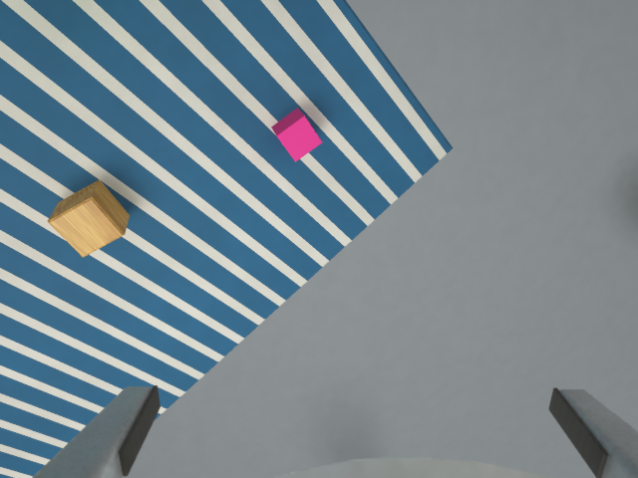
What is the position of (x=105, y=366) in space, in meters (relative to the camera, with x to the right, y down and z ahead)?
(-0.187, 0.112, 0.386)

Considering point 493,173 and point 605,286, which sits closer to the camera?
point 493,173

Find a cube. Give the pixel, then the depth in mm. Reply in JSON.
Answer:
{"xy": [296, 134], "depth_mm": 304}

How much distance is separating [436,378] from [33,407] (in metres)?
1.860

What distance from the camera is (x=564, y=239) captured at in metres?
1.779

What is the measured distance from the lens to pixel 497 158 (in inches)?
59.32

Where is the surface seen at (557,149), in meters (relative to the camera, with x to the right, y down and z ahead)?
(0.840, -0.314, 1.553)

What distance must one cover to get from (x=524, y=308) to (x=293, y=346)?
1.027 metres

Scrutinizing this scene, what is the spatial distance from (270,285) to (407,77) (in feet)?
3.534

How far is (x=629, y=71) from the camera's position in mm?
1471

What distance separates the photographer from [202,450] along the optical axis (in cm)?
183.8

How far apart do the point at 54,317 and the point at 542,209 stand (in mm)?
1701

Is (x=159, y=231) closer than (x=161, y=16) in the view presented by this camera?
No

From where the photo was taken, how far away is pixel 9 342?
351 millimetres

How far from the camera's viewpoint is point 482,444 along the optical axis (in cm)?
238.0

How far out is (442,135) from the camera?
36.0 centimetres

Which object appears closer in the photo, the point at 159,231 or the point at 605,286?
the point at 159,231

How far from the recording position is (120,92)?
28.5 centimetres
